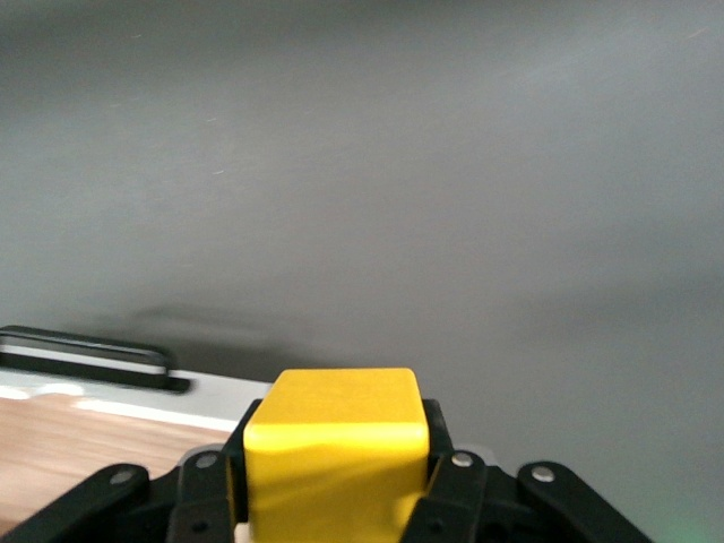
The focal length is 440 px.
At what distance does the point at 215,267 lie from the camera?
19.80 inches

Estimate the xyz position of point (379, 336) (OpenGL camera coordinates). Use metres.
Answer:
(0.017, -0.074, -0.514)

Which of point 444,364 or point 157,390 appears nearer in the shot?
point 157,390

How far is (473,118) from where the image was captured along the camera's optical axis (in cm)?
46.3

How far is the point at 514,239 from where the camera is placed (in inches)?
19.18

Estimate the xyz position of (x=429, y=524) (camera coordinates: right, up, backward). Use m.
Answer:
(0.013, -0.049, -0.085)

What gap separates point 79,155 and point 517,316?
52.5 centimetres

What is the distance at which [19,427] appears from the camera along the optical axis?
16.41 inches

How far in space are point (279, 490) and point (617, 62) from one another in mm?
517

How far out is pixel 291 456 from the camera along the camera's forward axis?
115 millimetres

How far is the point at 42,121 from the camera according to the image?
0.476m

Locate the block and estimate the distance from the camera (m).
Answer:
(337, 446), 0.116 m

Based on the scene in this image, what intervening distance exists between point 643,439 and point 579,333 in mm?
163

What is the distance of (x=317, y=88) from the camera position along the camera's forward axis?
462 mm

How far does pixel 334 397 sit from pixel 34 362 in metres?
0.383

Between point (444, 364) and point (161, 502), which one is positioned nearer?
point (161, 502)

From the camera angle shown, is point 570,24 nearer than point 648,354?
Yes

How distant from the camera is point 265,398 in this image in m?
0.139
